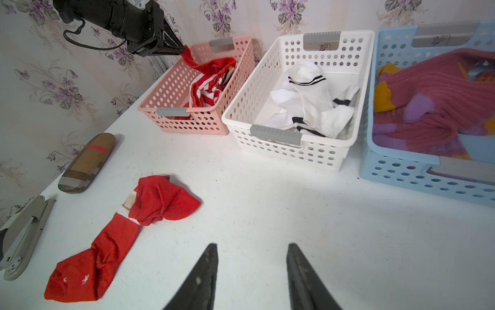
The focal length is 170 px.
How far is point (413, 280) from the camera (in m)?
0.19
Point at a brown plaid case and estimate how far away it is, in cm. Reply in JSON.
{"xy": [86, 162], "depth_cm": 41.4}
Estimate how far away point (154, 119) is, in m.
0.42
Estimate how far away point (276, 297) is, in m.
0.21
